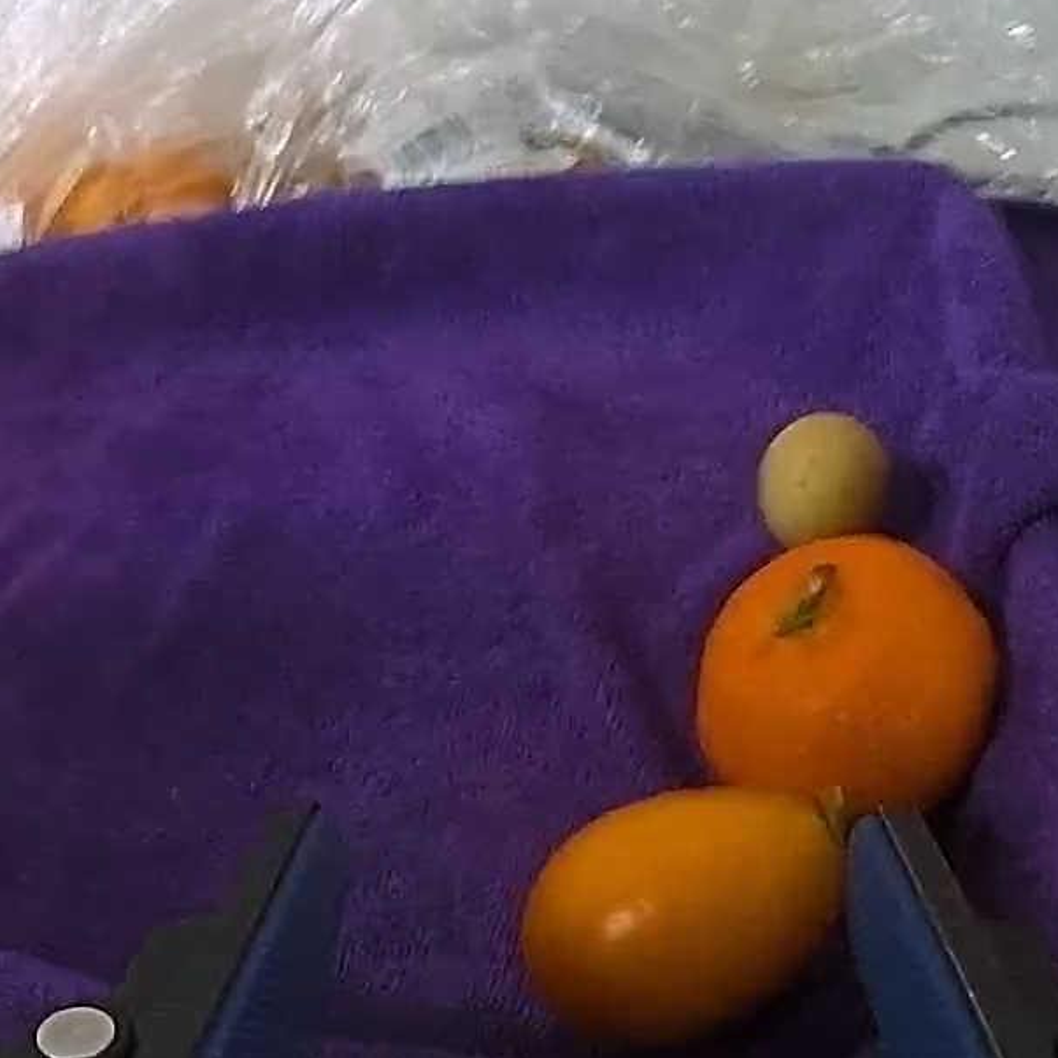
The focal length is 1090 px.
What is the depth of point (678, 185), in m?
0.240
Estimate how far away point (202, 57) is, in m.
0.330
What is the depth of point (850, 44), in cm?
30.1
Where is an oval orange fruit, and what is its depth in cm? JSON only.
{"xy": [851, 672], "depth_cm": 13.2}
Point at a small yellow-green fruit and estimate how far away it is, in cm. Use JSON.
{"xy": [822, 474], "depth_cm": 18.1}
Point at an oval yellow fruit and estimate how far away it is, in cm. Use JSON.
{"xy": [685, 909], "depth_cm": 12.0}
